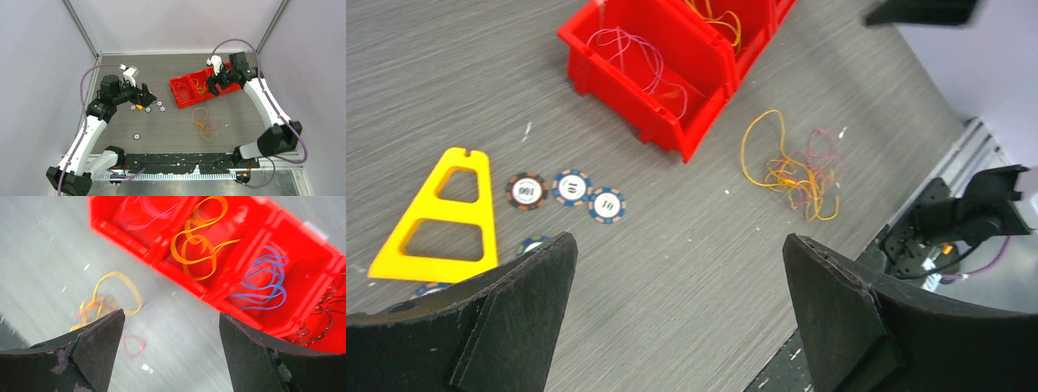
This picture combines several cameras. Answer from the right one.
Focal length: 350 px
Q1. Figure out the distance from the fingertips to the red bin at 625,98.
(A) 36.9 inches
(B) 5.5 inches
(C) 10.4 inches
(D) 19.6 inches
A1. C

